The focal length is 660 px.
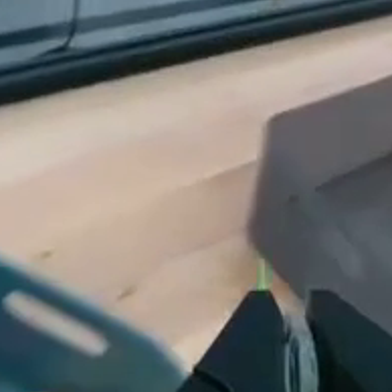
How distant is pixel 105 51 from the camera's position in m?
0.474

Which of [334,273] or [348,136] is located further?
[348,136]

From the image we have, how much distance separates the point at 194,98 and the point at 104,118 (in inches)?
2.94

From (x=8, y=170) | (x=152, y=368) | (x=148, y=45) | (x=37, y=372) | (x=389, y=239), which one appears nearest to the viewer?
(x=152, y=368)

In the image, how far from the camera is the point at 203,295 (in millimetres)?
373

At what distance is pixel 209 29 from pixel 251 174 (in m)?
0.144

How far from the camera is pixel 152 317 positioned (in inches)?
14.02

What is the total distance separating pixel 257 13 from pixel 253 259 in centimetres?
25.1

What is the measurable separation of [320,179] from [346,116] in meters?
0.051

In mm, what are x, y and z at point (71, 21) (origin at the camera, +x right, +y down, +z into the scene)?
(-360, -511, 1937)

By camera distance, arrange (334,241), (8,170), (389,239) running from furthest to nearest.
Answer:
(389,239) → (8,170) → (334,241)

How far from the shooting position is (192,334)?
1.165 feet

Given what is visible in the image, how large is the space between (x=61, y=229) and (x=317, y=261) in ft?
0.482

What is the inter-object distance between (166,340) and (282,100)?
0.237 metres

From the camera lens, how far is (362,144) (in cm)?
46.2

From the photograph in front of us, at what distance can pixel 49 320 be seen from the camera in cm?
29.4

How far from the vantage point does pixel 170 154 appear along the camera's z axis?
442 millimetres

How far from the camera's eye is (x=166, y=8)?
2086 mm

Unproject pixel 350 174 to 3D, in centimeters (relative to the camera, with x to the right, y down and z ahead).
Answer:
(11.2, -1.5, 47.0)

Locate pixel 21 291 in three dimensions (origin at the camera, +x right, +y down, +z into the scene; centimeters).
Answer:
(-7.3, 4.0, 27.7)

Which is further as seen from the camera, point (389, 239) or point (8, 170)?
point (389, 239)

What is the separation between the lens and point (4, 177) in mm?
396
